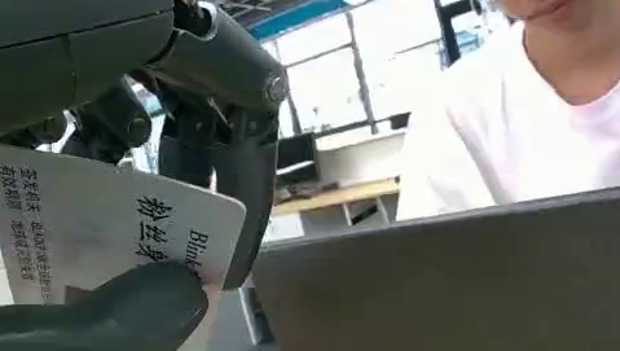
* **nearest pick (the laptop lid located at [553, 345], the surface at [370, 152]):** The laptop lid located at [553, 345]
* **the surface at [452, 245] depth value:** 14 cm
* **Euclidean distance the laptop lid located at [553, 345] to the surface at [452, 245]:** 4 cm
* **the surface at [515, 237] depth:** 14 cm
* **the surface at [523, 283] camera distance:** 14 cm
